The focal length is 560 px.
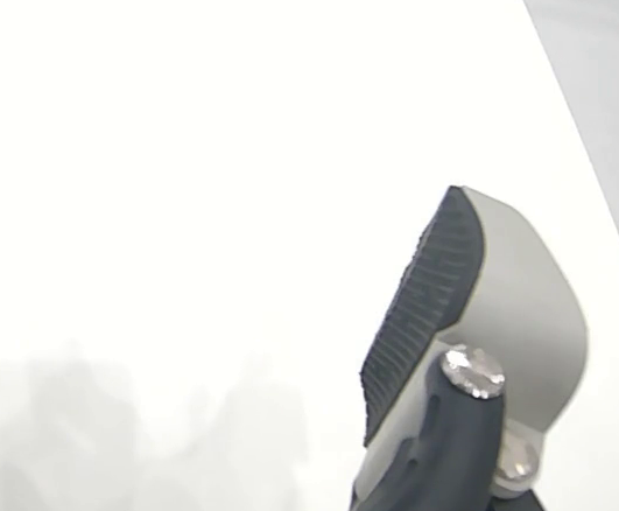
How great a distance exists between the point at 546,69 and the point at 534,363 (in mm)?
309

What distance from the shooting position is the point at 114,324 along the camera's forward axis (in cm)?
20.2

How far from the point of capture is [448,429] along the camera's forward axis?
0.278ft

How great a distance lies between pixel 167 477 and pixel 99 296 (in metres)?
0.064

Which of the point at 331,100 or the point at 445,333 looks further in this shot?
the point at 331,100

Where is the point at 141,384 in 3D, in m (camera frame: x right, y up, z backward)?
(-0.059, -0.047, -0.198)

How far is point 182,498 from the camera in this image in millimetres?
189

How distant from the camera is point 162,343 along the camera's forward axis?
0.206m

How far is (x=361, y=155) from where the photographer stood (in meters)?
0.278

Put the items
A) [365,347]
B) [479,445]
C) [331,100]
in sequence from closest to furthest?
[479,445] → [365,347] → [331,100]

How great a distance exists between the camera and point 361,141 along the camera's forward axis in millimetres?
282

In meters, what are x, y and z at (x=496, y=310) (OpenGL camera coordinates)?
(0.027, -0.009, -0.095)

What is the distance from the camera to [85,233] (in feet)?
0.693

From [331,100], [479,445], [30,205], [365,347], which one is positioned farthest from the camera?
[331,100]

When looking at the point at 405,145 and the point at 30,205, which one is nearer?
the point at 30,205

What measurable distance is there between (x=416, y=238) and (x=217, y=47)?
5.24 inches

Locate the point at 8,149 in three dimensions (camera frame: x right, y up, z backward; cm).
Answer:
(-12.5, 3.9, -21.3)

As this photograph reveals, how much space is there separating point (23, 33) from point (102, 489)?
20.1 cm

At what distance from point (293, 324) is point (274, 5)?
0.182m

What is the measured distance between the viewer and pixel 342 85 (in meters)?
0.294

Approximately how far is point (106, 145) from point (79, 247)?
1.96 inches

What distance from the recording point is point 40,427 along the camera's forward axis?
179 mm

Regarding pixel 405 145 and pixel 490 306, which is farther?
pixel 405 145
